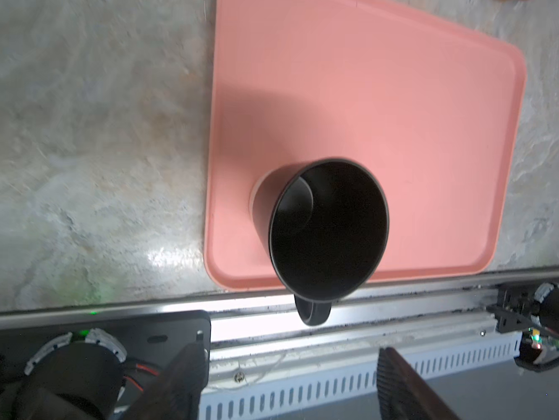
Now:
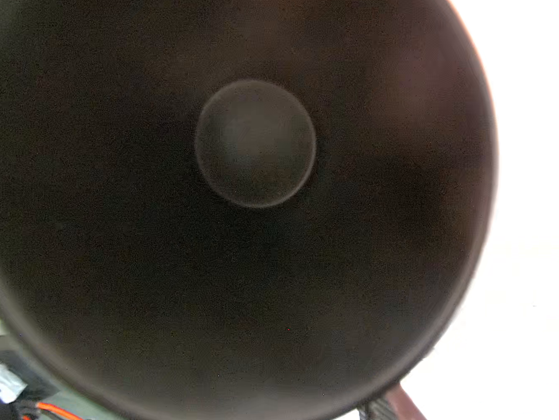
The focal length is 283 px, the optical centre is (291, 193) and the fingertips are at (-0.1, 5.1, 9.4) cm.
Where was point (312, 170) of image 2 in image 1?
[312, 214]
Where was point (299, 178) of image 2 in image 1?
[306, 218]
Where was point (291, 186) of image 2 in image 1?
[303, 222]
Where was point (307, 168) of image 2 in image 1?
[309, 214]
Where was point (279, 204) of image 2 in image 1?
[300, 231]
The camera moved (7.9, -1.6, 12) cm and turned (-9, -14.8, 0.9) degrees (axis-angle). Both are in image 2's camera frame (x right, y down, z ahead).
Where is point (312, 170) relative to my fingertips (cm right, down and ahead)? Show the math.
Match in image 1: (312, 214)
Lens distortion: small
Without the rotation = (312, 214) rotated by (9, 14.8, -0.9) degrees = (389, 168)
Shift in x = 389 − 312 = 77 px
Pixels from centre = 389 − 291 = 98 px
Depth = (focal length × move right − pixels from centre × move ahead) ÷ shift = (283 × 7.9 − 98 × 12) ÷ 77 = (2235.7 − 1176) ÷ 77 = 1059.7 ÷ 77 = 13.8 cm
Right of the camera = (x − centre x) × depth ÷ focal length = (312 − 291) × 13.8 ÷ 283 = 1.0 cm
Down from the camera = (y − centre y) × depth ÷ focal length = (170 − 193) × 13.8 ÷ 283 = -1.1 cm
From the fingertips = (right, down, depth) − fingertips = (1.0, -1.1, 13.8) − (-0.1, 5.1, 9.4) = (1.1, -6.2, 4.4) cm
Between the fingers? no
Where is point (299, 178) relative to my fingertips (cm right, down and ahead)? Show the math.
Match in image 1: (306, 218)
Lens distortion: small
Without the rotation = (306, 218) rotated by (9, 14.8, -0.9) degrees = (382, 172)
Shift in x = 382 − 299 = 83 px
Pixels from centre = 382 − 291 = 91 px
Depth = (focal length × move right − pixels from centre × move ahead) ÷ shift = (283 × 7.9 − 91 × 12) ÷ 83 = (2235.7 − 1092) ÷ 83 = 1143.7 ÷ 83 = 13.8 cm
Right of the camera = (x − centre x) × depth ÷ focal length = (299 − 291) × 13.8 ÷ 283 = 0.4 cm
Down from the camera = (y − centre y) × depth ÷ focal length = (178 − 193) × 13.8 ÷ 283 = -0.7 cm
From the fingertips = (right, down, depth) − fingertips = (0.4, -0.7, 13.8) − (-0.1, 5.1, 9.4) = (0.5, -5.8, 4.4) cm
Between the fingers? no
